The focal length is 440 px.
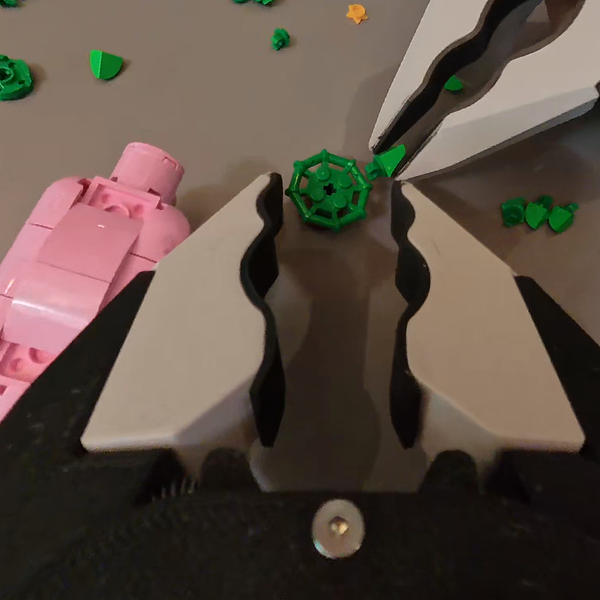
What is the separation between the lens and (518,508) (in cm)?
5.5

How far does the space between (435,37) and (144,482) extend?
0.455 ft

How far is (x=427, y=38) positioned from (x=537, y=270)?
0.103 meters

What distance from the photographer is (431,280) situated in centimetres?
9.0

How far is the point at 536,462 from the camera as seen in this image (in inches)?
2.45

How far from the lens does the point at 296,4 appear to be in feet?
0.590

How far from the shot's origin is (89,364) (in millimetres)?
81

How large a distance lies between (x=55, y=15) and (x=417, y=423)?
7.53 inches

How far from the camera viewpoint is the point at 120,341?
84mm

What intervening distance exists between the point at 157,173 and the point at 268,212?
30 mm

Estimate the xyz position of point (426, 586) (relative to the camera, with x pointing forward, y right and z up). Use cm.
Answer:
(5.0, 1.4, -2.9)

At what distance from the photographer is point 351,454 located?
0.502 feet

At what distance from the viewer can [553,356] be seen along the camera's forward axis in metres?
0.074

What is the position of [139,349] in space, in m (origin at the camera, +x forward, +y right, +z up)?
(0.082, -0.027, -0.007)

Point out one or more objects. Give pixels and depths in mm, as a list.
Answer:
- round green web-patterned lego wheel (328, 191): 152 mm
- pink blocky lego assembly (74, 269): 100 mm
- grey matte tabletop (160, 51): 167 mm
